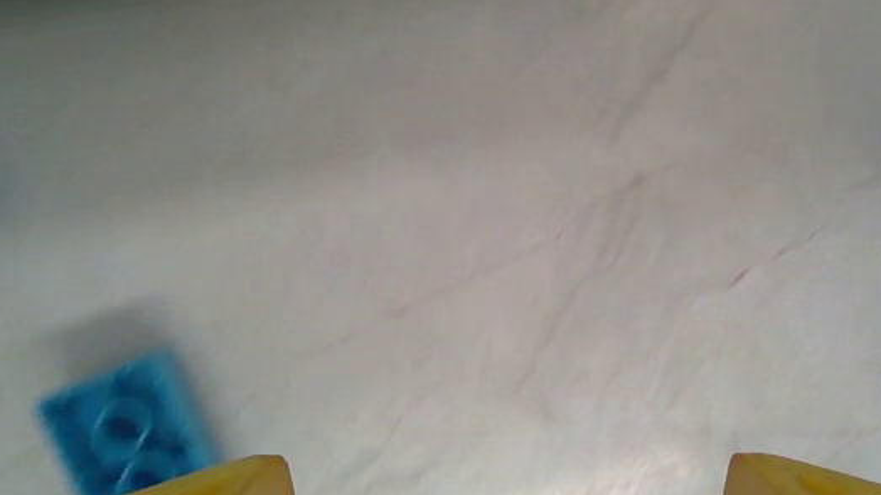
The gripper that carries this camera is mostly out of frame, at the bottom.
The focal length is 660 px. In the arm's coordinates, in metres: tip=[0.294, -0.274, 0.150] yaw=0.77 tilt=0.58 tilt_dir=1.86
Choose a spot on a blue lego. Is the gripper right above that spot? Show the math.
Blue lego: at (123, 425)
Where the gripper would land: (391, 370)
Gap right in the picture ≈ -0.074 m
Gap up in the picture ≈ -0.009 m
Picture right, in the arm's axes = (cos(yaw), sin(yaw)) = (cos(0.77), sin(0.77)) = (0.718, 0.696)
Picture up, in the arm's axes = (-sin(yaw), cos(yaw)) = (-0.696, 0.718)
Move = gap right × picture right + gap up × picture up = -0.074 × (0.718, 0.696) + (-0.009) × (-0.696, 0.718) = (-0.047, -0.058) m
Goal = tip + move = (0.294, -0.274) + (-0.047, -0.058) = (0.247, -0.332) m
Length of the move = √((-0.047)² + (-0.058)²) = 0.075 m
Lined up (within 0.02 m)? 0.075 ≥ 0.02, so no
